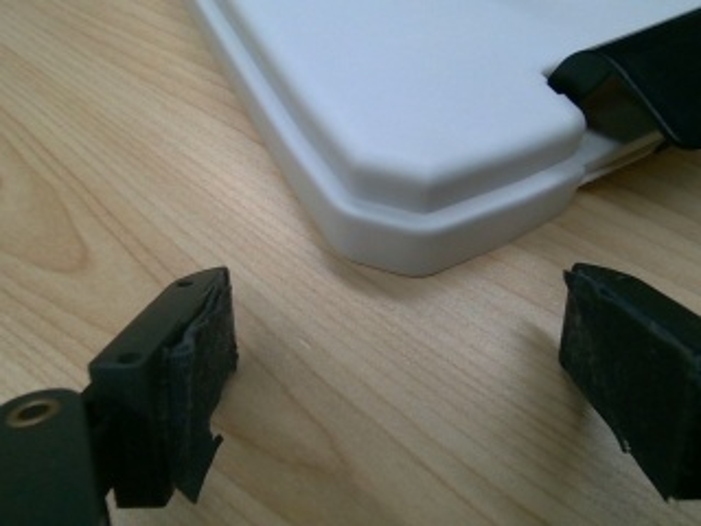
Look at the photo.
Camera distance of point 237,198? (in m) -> Approx. 0.128 m.
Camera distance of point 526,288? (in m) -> Approx. 0.115 m.
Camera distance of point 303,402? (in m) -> Approx. 0.102 m.
